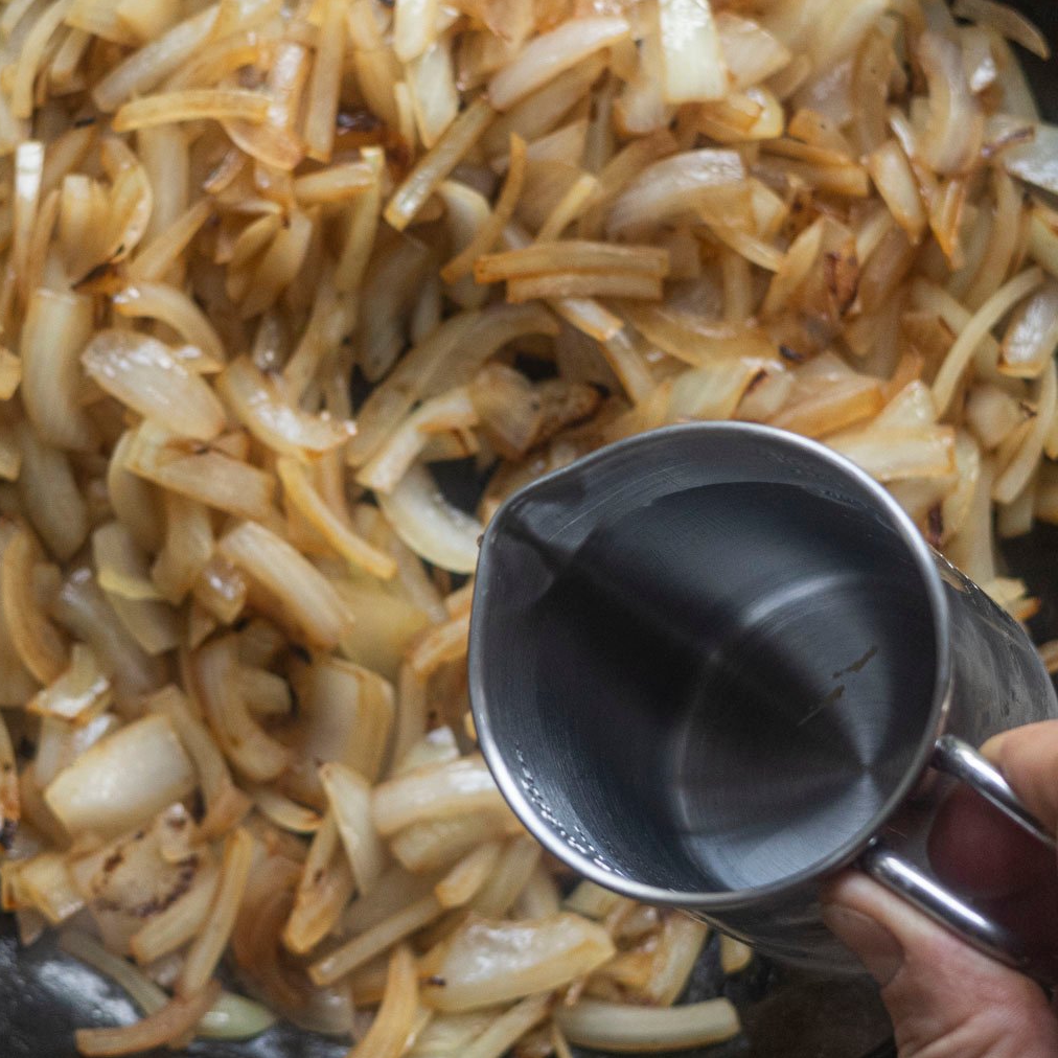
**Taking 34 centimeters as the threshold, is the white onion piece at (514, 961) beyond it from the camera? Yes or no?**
Yes.

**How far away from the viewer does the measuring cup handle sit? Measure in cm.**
30.4 centimeters.

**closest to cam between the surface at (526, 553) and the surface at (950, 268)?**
The surface at (526, 553).

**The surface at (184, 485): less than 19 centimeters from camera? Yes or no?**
No.

